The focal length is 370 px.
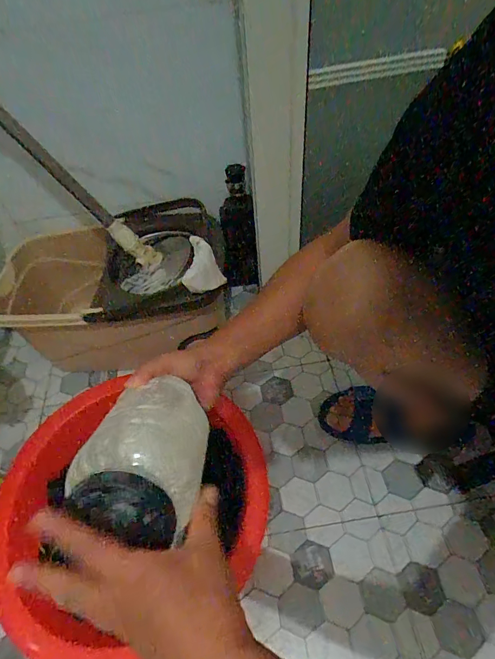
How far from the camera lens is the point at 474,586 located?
54.5cm

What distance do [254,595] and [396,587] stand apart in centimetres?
21.0

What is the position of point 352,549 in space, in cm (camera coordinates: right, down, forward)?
(16.4, 34.5, 58.3)

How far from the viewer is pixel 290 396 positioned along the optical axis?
0.75 metres

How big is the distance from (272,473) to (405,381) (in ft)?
0.95

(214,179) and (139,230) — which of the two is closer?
(139,230)

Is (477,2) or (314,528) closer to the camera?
(477,2)

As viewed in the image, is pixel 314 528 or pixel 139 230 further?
pixel 139 230

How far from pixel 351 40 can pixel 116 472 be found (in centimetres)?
57.9

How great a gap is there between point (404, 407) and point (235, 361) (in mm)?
362

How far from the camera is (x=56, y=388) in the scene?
2.593 feet

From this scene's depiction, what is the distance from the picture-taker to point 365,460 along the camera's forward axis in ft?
2.17

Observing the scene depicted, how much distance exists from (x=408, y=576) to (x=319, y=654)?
16.8 cm

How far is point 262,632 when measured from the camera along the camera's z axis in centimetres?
52.2

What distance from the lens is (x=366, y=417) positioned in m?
0.68

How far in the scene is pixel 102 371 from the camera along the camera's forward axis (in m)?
0.80

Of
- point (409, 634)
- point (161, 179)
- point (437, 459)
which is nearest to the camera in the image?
point (409, 634)

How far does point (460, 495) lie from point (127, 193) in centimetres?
83.6

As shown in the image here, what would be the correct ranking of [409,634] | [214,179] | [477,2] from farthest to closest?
1. [214,179]
2. [409,634]
3. [477,2]

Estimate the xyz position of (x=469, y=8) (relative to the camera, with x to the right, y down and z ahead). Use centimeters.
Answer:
(28.2, -40.7, 47.3)

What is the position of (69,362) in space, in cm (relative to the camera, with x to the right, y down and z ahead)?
(-35.6, 6.5, 74.5)

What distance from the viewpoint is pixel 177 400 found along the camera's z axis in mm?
432

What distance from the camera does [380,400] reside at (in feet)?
2.25
